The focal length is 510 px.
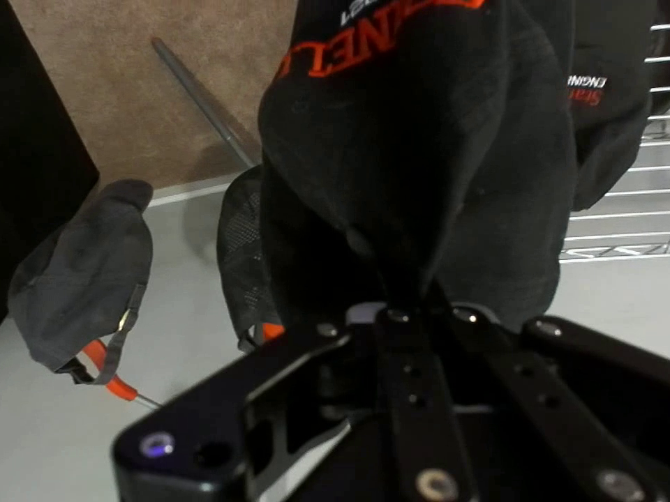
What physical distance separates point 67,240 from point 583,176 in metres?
0.524

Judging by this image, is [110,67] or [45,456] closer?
[45,456]

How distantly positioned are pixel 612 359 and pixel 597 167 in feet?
1.474

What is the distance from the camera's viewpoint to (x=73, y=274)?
0.509 metres

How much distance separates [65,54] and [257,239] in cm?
128.2

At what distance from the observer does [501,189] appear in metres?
0.181

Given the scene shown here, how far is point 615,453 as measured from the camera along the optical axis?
76 millimetres

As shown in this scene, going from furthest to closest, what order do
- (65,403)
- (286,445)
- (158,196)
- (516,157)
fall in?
(158,196) → (65,403) → (516,157) → (286,445)

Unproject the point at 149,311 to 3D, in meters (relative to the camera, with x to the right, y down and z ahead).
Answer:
(-0.442, 0.144, 1.198)

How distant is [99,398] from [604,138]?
3.253ft

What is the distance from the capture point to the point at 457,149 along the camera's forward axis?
0.514ft

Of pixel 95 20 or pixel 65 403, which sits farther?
pixel 95 20

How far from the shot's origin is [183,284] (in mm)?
1256

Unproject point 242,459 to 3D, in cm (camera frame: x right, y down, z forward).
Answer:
(-1.6, 3.5, 8.6)

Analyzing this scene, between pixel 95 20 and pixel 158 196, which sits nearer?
pixel 95 20

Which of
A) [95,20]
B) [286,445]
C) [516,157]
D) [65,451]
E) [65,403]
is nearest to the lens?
[286,445]

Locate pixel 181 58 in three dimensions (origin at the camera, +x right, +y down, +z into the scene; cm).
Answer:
(-43.4, -54.4, 143.4)

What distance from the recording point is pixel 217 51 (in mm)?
1426

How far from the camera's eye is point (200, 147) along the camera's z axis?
1591 mm

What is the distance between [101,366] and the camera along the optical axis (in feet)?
1.802

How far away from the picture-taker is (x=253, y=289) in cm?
47.5

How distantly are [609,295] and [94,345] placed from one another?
87.0 cm

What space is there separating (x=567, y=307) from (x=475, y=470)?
0.970 m
